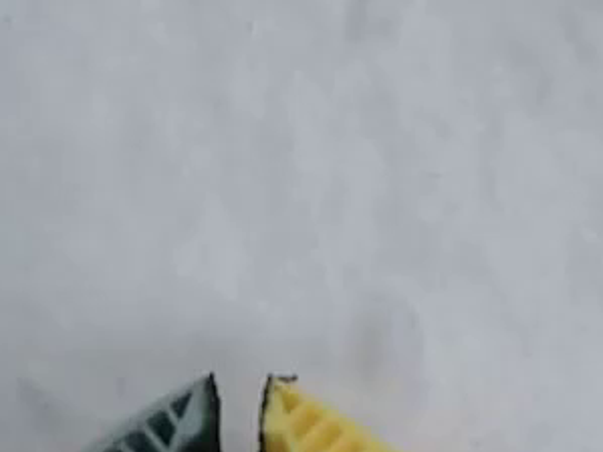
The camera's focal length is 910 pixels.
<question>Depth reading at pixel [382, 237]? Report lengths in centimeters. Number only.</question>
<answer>14.3</answer>
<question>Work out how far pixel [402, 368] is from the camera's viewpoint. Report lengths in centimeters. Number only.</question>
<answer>14.0</answer>
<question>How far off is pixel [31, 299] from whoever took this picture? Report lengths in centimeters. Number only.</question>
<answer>15.1</answer>
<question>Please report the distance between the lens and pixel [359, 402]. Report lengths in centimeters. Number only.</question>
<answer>14.0</answer>
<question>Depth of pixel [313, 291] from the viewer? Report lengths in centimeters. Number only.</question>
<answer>14.4</answer>
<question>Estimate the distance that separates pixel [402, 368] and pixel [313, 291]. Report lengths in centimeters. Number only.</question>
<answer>1.8</answer>
